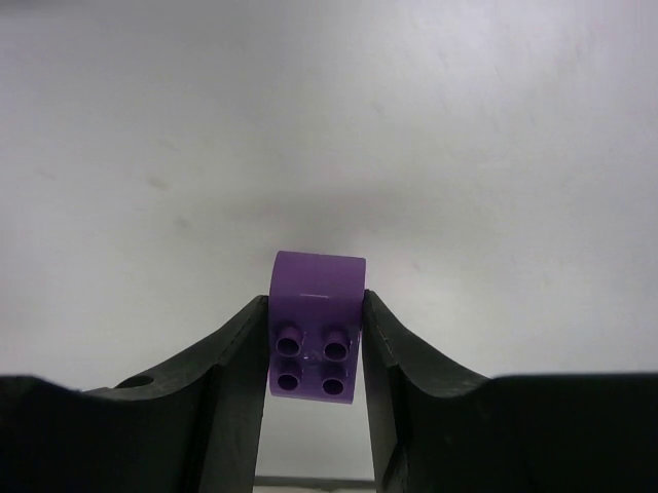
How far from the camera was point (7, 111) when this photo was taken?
0.223 m

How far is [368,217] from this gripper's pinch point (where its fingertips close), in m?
0.084

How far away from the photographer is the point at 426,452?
0.190 ft

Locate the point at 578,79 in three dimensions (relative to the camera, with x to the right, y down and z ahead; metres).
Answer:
(0.117, -0.080, 0.190)

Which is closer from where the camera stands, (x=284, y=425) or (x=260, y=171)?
(x=260, y=171)

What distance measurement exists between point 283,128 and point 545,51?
0.428 feet

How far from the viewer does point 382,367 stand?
0.084 metres

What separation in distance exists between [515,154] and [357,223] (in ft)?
0.287

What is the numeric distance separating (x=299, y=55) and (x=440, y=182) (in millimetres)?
95

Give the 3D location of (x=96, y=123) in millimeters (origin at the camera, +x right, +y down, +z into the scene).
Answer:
(-129, -69, 220)

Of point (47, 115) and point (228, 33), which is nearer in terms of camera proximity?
point (228, 33)

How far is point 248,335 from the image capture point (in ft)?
0.342

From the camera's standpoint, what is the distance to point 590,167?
0.201 meters

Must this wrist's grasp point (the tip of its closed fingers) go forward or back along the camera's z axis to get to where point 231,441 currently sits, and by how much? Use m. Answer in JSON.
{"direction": "back", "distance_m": 0.063}

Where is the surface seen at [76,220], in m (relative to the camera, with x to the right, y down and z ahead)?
(-0.151, -0.017, 0.239)

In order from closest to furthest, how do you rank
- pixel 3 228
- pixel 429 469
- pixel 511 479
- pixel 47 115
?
pixel 511 479
pixel 429 469
pixel 47 115
pixel 3 228

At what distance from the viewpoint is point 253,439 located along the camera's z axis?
109 millimetres

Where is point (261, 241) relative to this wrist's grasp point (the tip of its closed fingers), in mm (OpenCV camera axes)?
(-34, -23, 81)

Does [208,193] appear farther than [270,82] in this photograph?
Yes

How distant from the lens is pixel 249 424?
10.4 centimetres

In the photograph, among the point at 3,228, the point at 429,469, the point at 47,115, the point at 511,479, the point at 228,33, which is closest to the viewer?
the point at 511,479

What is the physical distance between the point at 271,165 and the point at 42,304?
7.04 inches

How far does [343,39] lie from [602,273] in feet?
0.597

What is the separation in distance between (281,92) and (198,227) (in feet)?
0.288

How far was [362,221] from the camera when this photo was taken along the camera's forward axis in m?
0.221

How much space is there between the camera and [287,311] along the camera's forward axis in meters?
0.131

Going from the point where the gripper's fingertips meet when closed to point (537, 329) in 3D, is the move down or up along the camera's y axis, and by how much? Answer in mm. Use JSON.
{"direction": "down", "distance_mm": 26}
